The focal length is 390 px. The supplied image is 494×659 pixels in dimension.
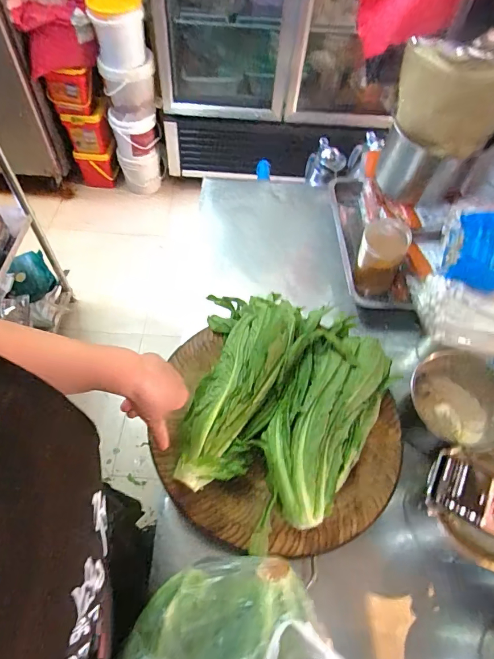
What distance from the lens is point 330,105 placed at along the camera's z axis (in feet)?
6.122

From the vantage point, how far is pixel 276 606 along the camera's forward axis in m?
0.434

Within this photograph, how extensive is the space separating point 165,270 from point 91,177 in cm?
66.9

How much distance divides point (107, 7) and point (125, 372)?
66.77 inches

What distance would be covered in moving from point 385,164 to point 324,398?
531 millimetres

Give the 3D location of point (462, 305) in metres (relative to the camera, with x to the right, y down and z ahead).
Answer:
(0.311, -0.033, 0.593)

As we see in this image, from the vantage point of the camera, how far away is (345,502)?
0.550 meters

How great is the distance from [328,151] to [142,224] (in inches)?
49.88

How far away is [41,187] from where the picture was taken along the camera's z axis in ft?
6.904

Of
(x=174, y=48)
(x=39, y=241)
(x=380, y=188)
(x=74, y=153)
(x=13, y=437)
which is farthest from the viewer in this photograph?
(x=74, y=153)

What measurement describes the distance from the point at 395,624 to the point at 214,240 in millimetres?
1638

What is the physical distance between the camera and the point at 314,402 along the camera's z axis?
1.858 ft

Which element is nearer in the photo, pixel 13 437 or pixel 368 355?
pixel 13 437

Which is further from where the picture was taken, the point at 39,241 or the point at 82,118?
the point at 82,118

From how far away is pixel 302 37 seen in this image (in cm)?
188.2

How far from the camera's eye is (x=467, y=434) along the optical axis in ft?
2.184

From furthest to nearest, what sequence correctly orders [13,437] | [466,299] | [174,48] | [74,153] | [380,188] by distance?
[74,153]
[174,48]
[380,188]
[466,299]
[13,437]

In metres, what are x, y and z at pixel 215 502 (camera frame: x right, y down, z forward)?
(-0.045, 0.244, 0.537)

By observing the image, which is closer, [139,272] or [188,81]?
[188,81]

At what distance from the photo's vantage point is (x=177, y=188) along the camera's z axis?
2144 millimetres

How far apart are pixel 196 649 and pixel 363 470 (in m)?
0.318

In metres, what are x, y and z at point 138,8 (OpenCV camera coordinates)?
(-0.420, -1.224, 1.536)

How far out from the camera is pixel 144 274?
2.039 meters
